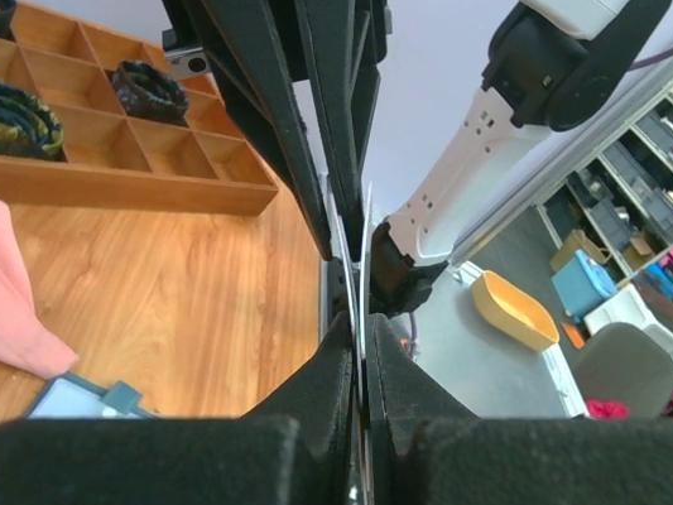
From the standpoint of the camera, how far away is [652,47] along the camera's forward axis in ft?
2.568

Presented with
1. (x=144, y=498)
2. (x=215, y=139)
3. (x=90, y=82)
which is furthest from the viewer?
(x=215, y=139)

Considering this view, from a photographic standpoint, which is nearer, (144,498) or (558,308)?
(144,498)

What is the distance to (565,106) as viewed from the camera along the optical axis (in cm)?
41.6

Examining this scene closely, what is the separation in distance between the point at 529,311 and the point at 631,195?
4036 mm

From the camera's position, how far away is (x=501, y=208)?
93.1 centimetres

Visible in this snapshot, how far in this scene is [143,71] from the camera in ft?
2.079

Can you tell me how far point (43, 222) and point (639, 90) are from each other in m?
0.810

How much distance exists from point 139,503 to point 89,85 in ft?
2.197

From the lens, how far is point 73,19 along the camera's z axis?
0.647 meters

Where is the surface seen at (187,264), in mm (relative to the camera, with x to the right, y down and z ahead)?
(-153, 12, 572)

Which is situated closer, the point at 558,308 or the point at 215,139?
the point at 215,139

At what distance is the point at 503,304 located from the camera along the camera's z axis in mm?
915

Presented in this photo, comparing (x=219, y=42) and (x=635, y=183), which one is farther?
(x=635, y=183)

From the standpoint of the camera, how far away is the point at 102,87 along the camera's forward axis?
1.992 feet

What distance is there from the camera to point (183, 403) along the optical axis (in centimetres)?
46.0

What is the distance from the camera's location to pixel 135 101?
1.952ft

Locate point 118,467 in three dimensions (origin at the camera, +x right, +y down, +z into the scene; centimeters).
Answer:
(-1.3, 1.3, 3.3)

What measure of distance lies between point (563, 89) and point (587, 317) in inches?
146.33

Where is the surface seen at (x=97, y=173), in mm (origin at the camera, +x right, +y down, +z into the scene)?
(-215, -72, 504)

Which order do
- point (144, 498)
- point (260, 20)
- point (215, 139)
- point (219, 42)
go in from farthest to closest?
point (215, 139) → point (219, 42) → point (260, 20) → point (144, 498)

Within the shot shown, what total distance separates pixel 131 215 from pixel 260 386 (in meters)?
0.220

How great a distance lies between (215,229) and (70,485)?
620 millimetres
